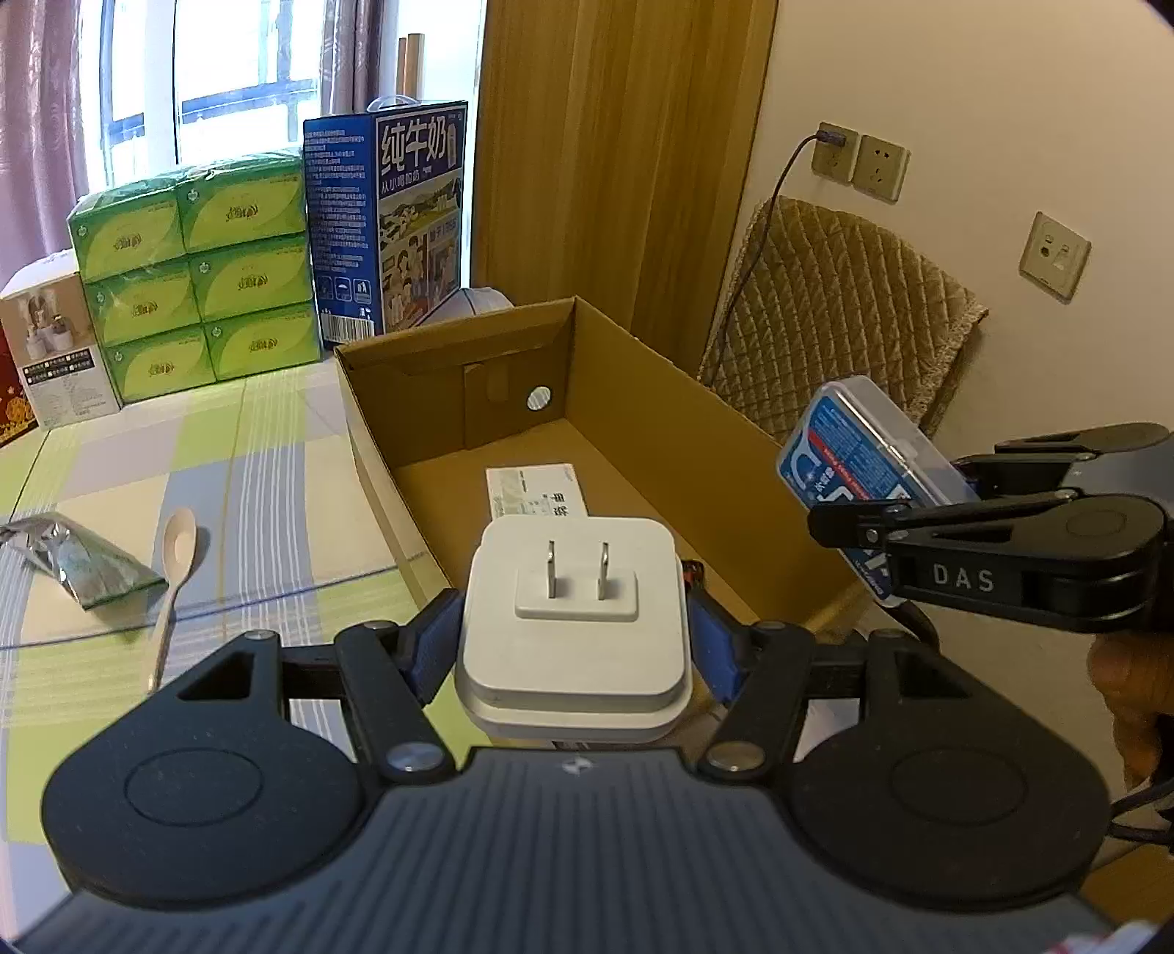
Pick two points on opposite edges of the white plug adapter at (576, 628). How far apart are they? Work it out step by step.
Real size ~ 5.5 cm
Opposite edges: (462, 625), (687, 632)
Size in pixels = sqrt((687 - 462)**2 + (632 - 625)**2) = 225 px
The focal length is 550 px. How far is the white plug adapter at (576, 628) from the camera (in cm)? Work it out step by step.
Depth = focal length * real size / size in pixels = 550 * 5.5 / 225 = 13.4 cm
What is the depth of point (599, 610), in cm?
12.9
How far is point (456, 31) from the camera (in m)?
0.60
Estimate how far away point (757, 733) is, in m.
0.07
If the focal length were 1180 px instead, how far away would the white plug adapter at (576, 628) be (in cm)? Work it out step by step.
Depth = focal length * real size / size in pixels = 1180 * 5.5 / 225 = 28.8 cm
